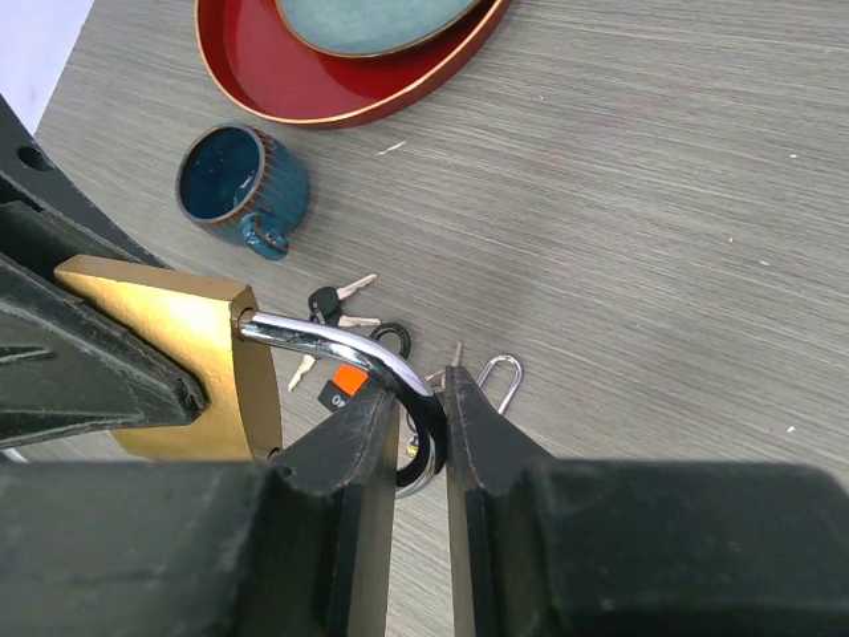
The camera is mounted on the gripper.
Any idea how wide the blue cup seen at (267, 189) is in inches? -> 3.7 inches.
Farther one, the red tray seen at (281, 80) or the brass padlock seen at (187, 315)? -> The red tray.
